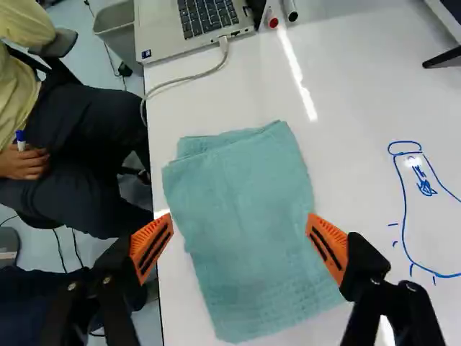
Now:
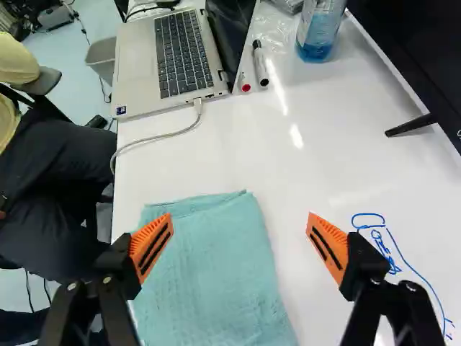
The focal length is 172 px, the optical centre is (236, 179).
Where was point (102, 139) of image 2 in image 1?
[123, 98]
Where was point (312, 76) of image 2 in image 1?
[344, 9]
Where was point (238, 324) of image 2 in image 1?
[278, 235]
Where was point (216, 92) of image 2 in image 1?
[242, 29]
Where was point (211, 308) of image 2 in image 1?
[252, 223]
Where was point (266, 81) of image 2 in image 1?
[295, 14]
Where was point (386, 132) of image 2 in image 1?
[423, 64]
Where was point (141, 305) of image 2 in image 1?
[187, 223]
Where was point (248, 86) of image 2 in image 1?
[275, 21]
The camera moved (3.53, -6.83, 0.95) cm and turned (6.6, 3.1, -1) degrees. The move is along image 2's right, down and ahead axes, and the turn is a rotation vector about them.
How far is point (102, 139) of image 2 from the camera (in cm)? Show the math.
Match in image 1: (123, 98)
Lens distortion: small
Corrected for the turn = (123, 98) rotated by (-6.6, -3.1, 1) degrees = (116, 117)
Parallax in y = 117 − 139 = -22 px
Pixels from centre = 117 − 179 = -62 px
Depth = (focal length × move down − pixels from centre × move ahead) / parallax = (172 × (-6.83) − (-62) × 0.95) / (-22) = (-1174.76 − (-58.9)) / (-22) = -1115.86 / (-22) = 50.7 cm
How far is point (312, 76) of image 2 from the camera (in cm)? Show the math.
Match in image 1: (344, 9)
Lens distortion: too large to triangulate
Depth ≈ 33.2 cm
